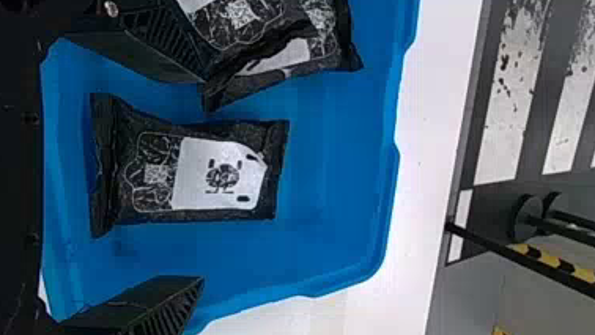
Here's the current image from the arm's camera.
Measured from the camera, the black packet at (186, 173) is 23.4 centimeters away.
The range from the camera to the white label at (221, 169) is 24.6 centimeters.
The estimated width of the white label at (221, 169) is 6.2 centimeters.
